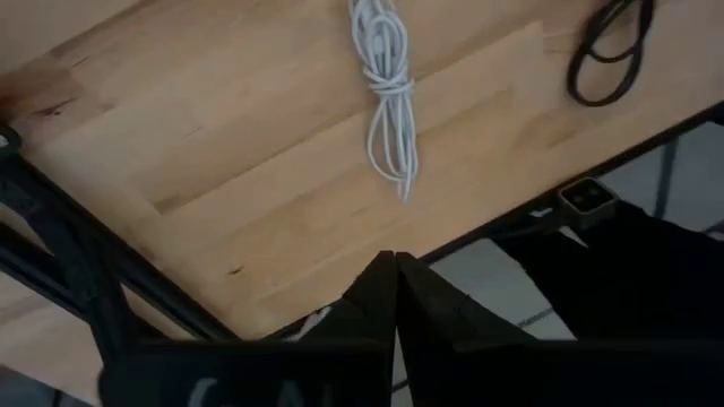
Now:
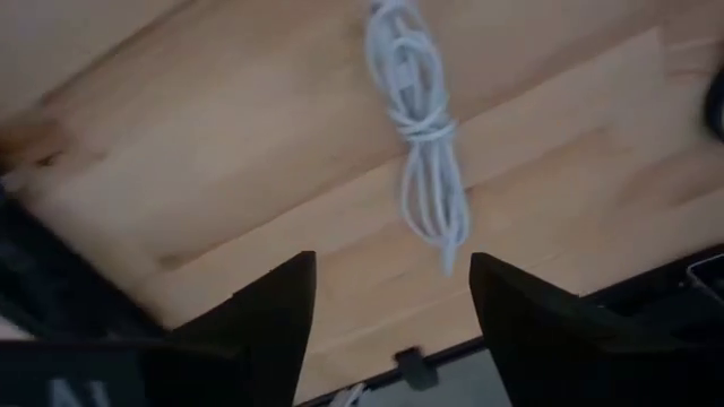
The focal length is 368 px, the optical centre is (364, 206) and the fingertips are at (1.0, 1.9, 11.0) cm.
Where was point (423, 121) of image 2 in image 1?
[391, 79]
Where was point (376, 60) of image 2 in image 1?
[359, 31]
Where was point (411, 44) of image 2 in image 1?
[386, 20]
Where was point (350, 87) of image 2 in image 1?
[328, 53]
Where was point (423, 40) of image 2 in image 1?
[394, 17]
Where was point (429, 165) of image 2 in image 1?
[392, 114]
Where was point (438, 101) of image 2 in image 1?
[403, 64]
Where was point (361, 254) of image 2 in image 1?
[334, 191]
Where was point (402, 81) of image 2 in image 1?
[376, 49]
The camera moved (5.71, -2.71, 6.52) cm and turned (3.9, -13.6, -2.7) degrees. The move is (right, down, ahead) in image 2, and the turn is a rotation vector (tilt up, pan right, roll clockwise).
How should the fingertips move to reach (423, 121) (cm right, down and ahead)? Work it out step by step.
In image 1: (391, 79)
Lens distortion: small
Corrected for the turn = (391, 79) rotated by (-3.9, 13.6, 2.7) degrees = (486, 105)
Shift in x = 486 - 423 = 63 px
Pixels from centre = 486 - 364 = 122 px
Depth = (focal length * move right - pixels from centre * move ahead) / shift = (368 * 5.71 - 122 * 6.52) / 63 = (2101.28 - 795.44) / 63 = 1305.84 / 63 = 20.7 cm
Right of the camera = (x - centre x) * depth / focal length = (423 - 364) * 20.7 / 368 = 3.3 cm
Down from the camera = (y - centre y) * depth / focal length = (121 - 206) * 20.7 / 368 = -4.8 cm
Offset = (right, down, depth) - fingertips = (3.3, -4.8, 20.7) - (1.0, 1.9, 11.0) = (2.3, -6.7, 9.7) cm
If I closed now, would that point be between the fingertips? no
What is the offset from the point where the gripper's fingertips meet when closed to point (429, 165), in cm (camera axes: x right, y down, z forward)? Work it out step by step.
In image 1: (392, 114)
Lens distortion: small
Corrected for the turn = (392, 114) rotated by (-3.9, 13.6, 2.7) degrees = (486, 140)
Shift in x = 486 - 429 = 57 px
Pixels from centre = 486 - 364 = 122 px
Depth = (focal length * move right - pixels from centre * move ahead) / shift = (368 * 5.71 - 122 * 6.52) / 57 = (2101.28 - 795.44) / 57 = 1305.84 / 57 = 22.9 cm
Right of the camera = (x - centre x) * depth / focal length = (429 - 364) * 22.9 / 368 = 4.0 cm
Down from the camera = (y - centre y) * depth / focal length = (165 - 206) * 22.9 / 368 = -2.6 cm
Offset = (right, down, depth) - fingertips = (4.0, -2.6, 22.9) - (1.0, 1.9, 11.0) = (3.0, -4.5, 11.9) cm
If I closed now, would that point be between the fingertips? no
